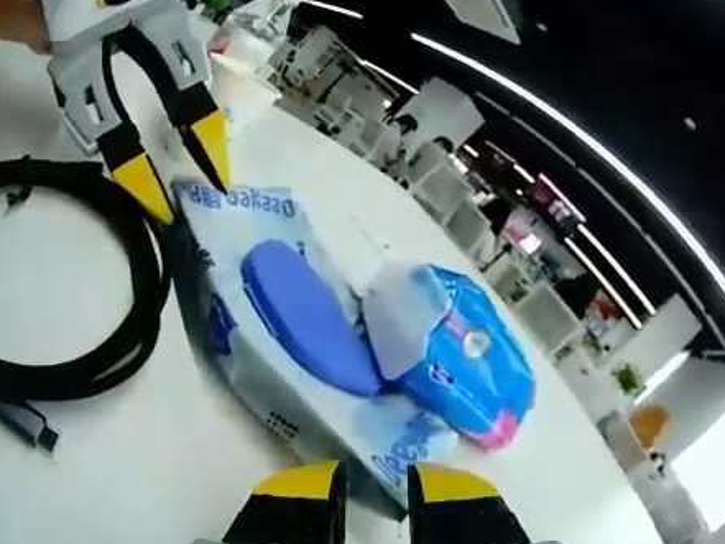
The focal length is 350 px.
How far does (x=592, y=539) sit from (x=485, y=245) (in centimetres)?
221.7

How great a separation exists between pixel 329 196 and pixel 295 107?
4.888 m

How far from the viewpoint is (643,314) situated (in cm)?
334.8

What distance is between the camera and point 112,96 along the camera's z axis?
0.452 feet

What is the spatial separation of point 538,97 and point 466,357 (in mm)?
3957

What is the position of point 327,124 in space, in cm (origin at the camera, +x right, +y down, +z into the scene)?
(-46.2, -201.0, 443.1)

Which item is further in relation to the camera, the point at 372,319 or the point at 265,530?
the point at 372,319

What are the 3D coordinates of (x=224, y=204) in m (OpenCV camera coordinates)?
(-0.084, -0.043, 0.200)

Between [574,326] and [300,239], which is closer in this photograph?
[300,239]

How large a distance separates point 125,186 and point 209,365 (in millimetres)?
110

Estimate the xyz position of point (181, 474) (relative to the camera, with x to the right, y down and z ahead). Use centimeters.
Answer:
(-6.0, 6.5, 9.0)

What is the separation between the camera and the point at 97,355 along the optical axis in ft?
0.290

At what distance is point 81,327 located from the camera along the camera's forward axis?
0.098 m

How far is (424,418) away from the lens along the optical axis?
0.181m

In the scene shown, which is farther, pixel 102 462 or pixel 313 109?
pixel 313 109

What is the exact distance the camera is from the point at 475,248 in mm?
2285

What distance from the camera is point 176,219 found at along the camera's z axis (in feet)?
0.581

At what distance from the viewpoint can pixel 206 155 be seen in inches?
6.77

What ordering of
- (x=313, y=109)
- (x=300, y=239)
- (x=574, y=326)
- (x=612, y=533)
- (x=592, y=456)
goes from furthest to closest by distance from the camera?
(x=313, y=109) > (x=574, y=326) > (x=592, y=456) > (x=612, y=533) > (x=300, y=239)

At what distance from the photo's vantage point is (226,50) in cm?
24.2

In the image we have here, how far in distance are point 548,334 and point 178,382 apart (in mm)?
2140

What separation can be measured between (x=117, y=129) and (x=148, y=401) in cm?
14.4

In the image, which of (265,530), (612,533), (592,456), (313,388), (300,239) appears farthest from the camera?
(592,456)
